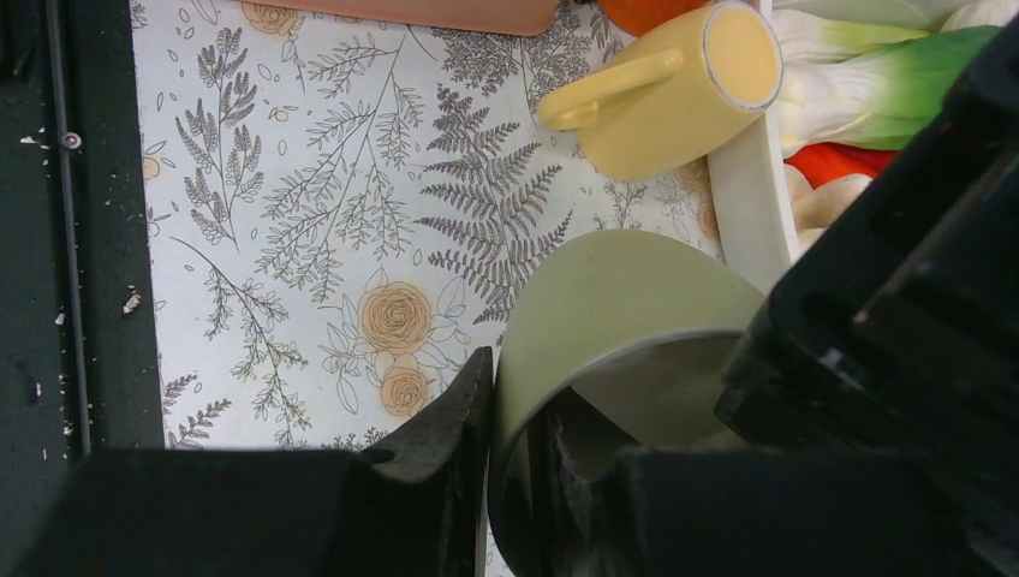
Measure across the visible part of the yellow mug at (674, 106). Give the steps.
Physical size ≈ 7.4 cm
Endpoints: (635, 42), (704, 154)
Apparent size = √((704 - 635)² + (154 - 42)²) = 132 px
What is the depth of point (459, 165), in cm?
30.6
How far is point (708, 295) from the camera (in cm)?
10.8
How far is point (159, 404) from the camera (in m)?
0.244
